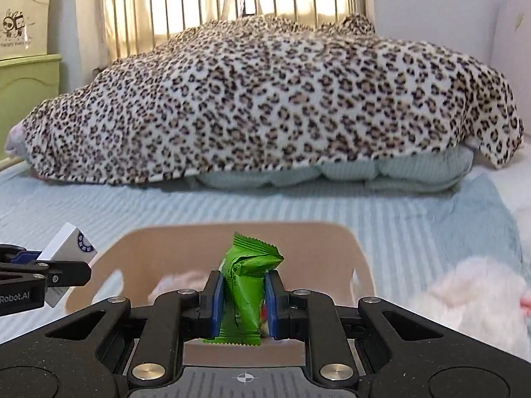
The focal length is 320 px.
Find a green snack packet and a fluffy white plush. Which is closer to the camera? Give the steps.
Green snack packet: at (244, 282), depth ≈ 12.6 cm
Fluffy white plush: at (468, 298), depth ≈ 24.8 cm
Depths: 12.6 < 24.8
Closer: green snack packet
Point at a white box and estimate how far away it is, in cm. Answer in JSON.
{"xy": [69, 252], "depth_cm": 21.0}
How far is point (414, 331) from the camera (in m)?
0.074
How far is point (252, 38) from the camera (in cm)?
78.6
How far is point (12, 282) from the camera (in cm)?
13.2
